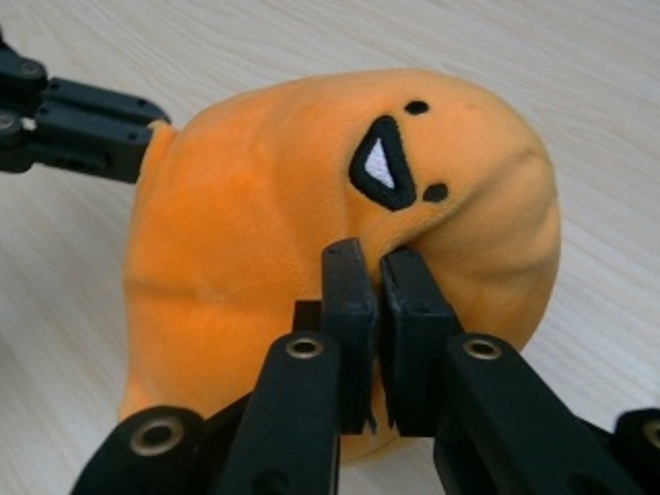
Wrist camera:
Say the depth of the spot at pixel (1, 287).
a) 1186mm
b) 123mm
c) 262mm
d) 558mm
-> c) 262mm
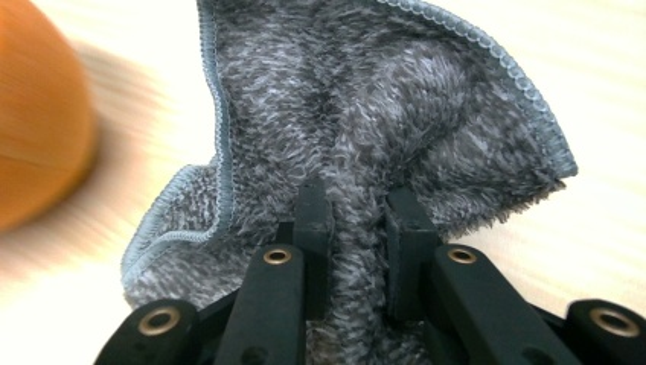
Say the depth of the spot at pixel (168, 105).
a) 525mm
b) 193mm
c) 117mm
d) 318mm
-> b) 193mm
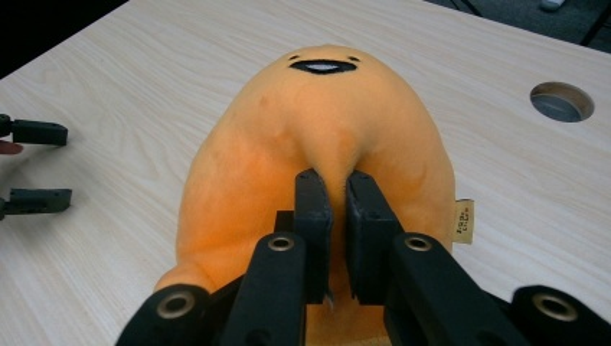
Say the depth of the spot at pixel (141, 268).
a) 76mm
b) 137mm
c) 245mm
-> c) 245mm
